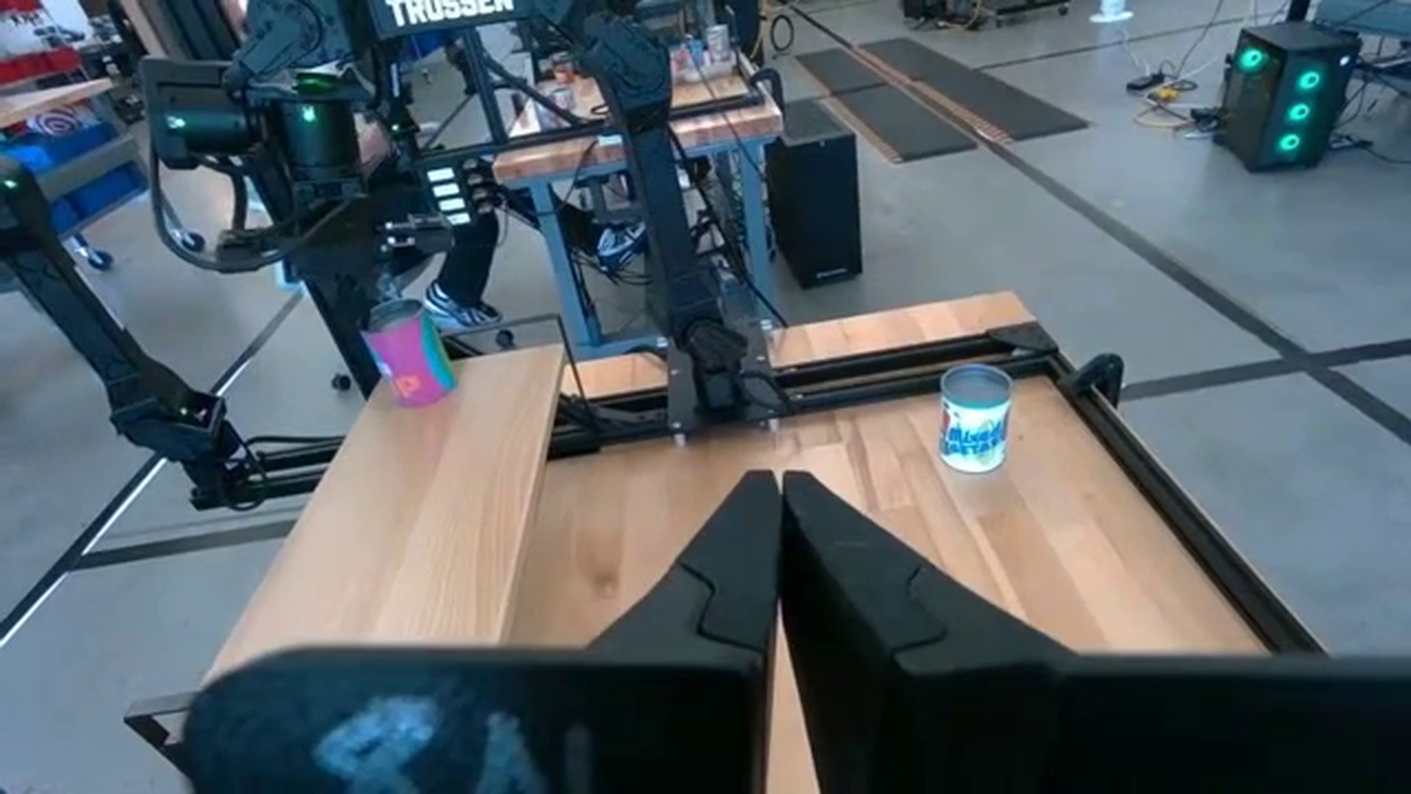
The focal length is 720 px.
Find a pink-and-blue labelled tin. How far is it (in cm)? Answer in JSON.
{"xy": [404, 340], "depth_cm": 64.6}
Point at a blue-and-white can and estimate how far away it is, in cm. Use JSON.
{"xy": [977, 387], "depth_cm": 68.1}
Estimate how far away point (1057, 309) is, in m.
2.443
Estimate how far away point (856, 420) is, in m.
0.797
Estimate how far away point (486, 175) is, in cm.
202.9
